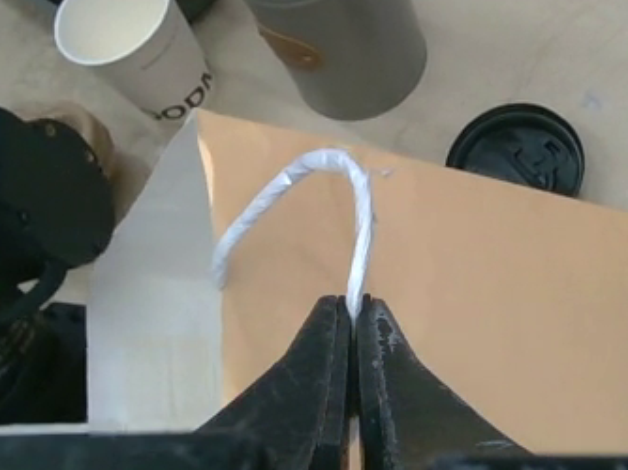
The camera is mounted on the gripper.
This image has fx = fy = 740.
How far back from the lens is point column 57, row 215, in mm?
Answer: 265 millimetres.
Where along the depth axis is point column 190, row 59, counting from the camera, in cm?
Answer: 55.3 centimetres.
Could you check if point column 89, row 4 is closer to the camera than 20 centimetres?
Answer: Nope.
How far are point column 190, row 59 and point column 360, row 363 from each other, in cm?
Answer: 47.9 centimetres.
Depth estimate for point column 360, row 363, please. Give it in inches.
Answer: 4.3 inches.
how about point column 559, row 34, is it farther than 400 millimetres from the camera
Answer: Yep.
